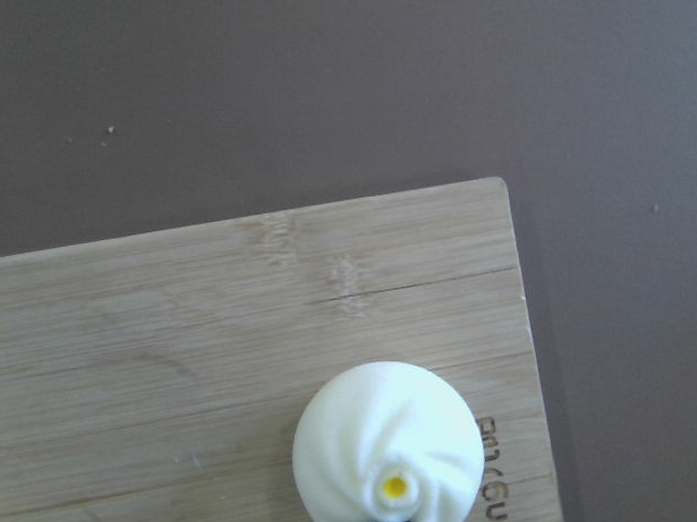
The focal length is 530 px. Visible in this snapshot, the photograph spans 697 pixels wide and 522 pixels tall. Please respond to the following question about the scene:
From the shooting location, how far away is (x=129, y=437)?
18.0cm

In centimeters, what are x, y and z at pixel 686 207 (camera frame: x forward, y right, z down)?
(21.3, 13.7, -2.2)

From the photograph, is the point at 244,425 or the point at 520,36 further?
the point at 520,36

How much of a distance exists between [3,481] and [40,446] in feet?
0.06

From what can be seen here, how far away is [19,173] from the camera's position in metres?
0.20

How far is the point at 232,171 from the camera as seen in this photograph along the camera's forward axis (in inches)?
7.97

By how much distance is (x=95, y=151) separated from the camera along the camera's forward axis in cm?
20.0

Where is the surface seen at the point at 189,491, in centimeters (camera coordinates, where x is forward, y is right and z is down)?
(18.0, -5.4, 7.9)

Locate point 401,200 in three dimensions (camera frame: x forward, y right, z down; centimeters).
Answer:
(18.9, 1.9, -2.2)

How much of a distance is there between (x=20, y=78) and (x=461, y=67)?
169 millimetres

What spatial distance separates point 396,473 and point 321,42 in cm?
15.9

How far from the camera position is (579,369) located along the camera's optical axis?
0.21 metres

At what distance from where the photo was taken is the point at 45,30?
20.0 centimetres

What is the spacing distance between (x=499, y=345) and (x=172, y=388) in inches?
4.53

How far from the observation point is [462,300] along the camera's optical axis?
0.616 ft

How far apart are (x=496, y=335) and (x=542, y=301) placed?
0.105ft

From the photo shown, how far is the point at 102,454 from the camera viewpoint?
0.587ft

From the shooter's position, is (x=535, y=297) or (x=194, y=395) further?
(x=535, y=297)

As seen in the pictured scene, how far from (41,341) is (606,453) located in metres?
0.21

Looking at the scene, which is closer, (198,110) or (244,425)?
(244,425)

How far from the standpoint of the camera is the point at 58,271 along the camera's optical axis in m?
0.18
